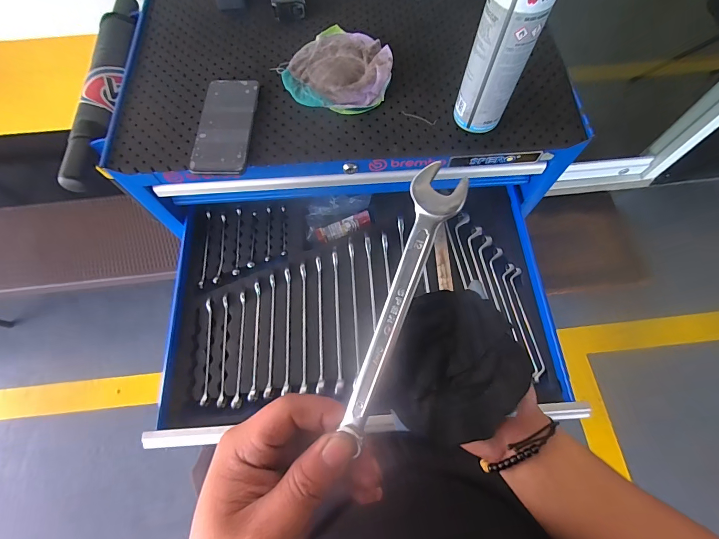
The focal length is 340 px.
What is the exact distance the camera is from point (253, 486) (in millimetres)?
177

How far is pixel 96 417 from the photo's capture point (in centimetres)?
123.2

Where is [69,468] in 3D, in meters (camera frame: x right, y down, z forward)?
(-1.001, 0.686, 1.185)

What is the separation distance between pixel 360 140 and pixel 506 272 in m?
0.324

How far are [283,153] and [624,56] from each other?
1954 mm

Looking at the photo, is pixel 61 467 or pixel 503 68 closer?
pixel 503 68

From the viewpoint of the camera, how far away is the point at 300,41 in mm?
553

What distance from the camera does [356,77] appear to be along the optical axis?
1.613 ft

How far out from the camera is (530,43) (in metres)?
0.369

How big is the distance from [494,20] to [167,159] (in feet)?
1.416

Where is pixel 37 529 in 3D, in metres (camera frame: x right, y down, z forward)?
(-1.071, 0.867, 1.144)

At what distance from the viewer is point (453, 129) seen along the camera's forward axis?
487 millimetres

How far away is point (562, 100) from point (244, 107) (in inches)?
17.98

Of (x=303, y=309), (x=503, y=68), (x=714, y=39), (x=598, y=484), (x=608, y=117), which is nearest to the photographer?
(x=598, y=484)

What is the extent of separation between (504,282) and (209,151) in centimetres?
49.0

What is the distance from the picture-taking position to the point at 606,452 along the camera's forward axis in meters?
1.161

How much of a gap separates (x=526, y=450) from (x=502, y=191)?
0.467m

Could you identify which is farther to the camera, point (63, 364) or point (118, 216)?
point (63, 364)

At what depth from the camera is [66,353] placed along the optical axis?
137.4cm

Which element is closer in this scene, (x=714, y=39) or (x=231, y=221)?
(x=231, y=221)

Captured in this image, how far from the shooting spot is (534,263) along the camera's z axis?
55.7cm

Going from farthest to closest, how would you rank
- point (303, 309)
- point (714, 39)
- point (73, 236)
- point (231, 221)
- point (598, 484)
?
1. point (714, 39)
2. point (73, 236)
3. point (231, 221)
4. point (303, 309)
5. point (598, 484)

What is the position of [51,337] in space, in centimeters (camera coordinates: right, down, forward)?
(-122.6, 27.0, 136.8)
